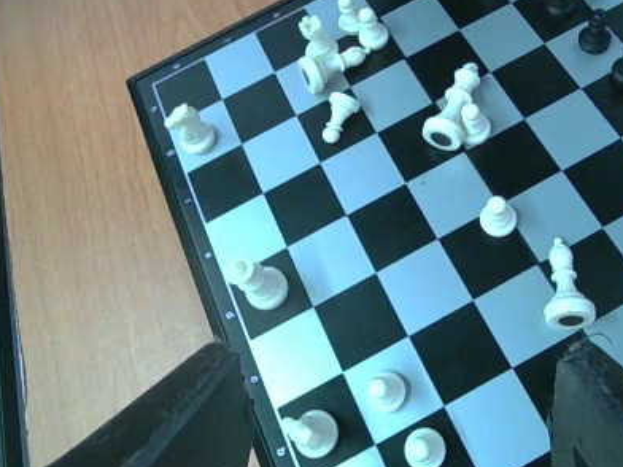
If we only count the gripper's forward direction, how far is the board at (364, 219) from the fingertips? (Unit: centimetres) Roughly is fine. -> 18
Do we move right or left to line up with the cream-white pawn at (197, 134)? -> left
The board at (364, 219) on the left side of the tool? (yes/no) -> Yes.
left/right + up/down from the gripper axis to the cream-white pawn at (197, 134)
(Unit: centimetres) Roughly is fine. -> left: 10 and down: 5
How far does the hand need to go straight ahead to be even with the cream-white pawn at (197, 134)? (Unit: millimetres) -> 213
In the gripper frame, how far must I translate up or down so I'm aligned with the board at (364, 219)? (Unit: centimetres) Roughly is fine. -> down: 8
